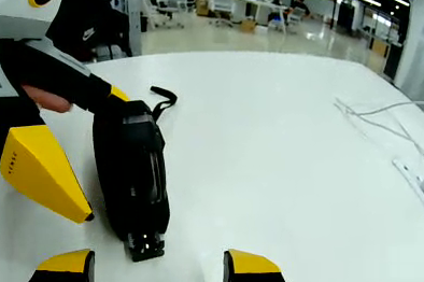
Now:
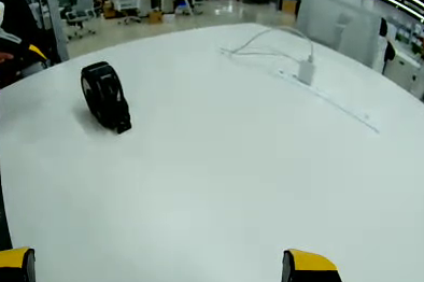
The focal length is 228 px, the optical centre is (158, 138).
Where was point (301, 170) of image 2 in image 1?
out of view
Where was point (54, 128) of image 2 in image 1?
hidden
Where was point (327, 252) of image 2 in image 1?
out of view
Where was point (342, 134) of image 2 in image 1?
out of view
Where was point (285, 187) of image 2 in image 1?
out of view
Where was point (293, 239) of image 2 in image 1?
out of view
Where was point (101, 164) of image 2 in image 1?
out of view
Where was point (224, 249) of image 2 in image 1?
out of view
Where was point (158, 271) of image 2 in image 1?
out of view
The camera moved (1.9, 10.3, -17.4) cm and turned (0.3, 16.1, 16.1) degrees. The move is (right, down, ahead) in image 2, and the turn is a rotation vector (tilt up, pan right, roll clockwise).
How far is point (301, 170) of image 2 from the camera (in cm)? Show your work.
Same point in image 1: out of view, so can't triangulate
Estimated depth ≈ 23.5 cm
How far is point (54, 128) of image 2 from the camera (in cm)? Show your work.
Same point in image 1: hidden, so can't triangulate
Estimated depth ≈ 33.3 cm
